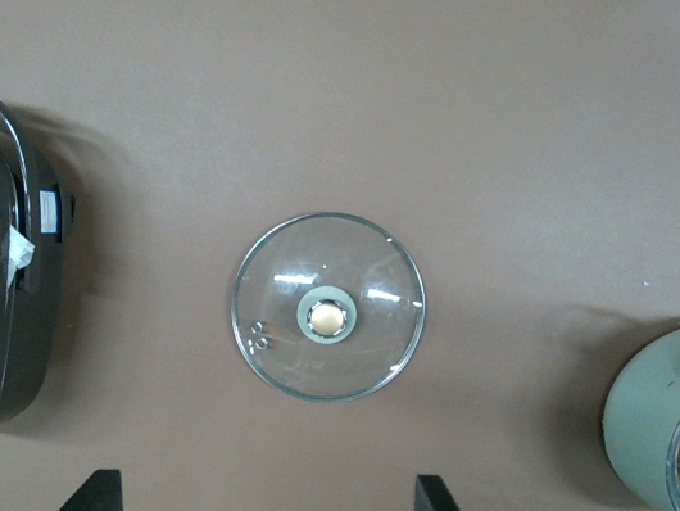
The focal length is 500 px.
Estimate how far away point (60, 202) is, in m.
0.567
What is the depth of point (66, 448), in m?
0.670
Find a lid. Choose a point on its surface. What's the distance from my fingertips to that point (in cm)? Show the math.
Where the fingertips would meet: pixel (269, 501), depth ~ 16.4 cm
Lid: pixel (329, 292), depth ~ 59.5 cm
Forward = object depth - fingertip depth = 59.5 - 16.4 = 43.1 cm
Right of the fingertips ~ 4.5 cm
Down from the fingertips ~ -8.8 cm
Straight-line distance = sqrt(forward**2 + right**2 + down**2) = sqrt(43.1**2 + 4.5**2 + (-8.8)**2) = 44.2 cm
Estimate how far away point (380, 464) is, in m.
0.662
